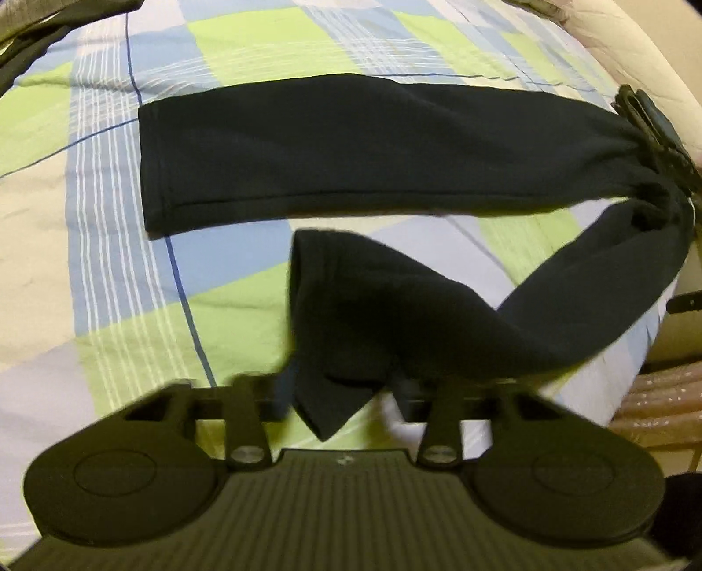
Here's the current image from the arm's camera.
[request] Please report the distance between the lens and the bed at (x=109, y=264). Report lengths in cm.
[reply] Approx. 17.4 cm
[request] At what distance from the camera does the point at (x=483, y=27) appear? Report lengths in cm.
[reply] Approx. 46.5 cm
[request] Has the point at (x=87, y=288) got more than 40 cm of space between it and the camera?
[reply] No
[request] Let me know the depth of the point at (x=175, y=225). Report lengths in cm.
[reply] Approx. 19.3 cm
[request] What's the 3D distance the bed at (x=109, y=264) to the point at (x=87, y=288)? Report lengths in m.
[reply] Approx. 0.023 m
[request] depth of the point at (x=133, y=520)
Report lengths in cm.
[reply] Approx. 3.6 cm
